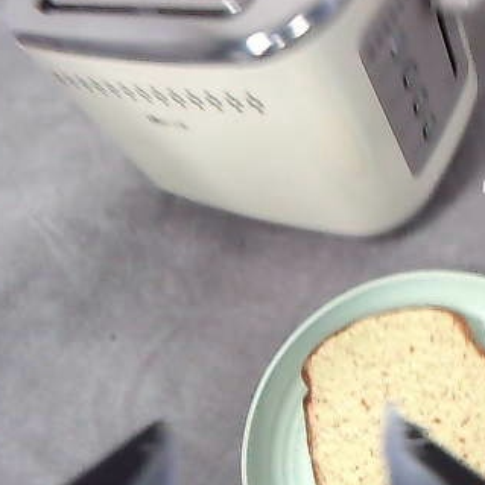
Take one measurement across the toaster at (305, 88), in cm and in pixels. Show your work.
Actual size: about 26.6 cm
Edges: (64, 88), (476, 88)
Size in the image = 476 - 64 = 412 px
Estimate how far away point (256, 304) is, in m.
0.48
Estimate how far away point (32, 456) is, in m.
0.50
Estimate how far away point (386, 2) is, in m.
0.34
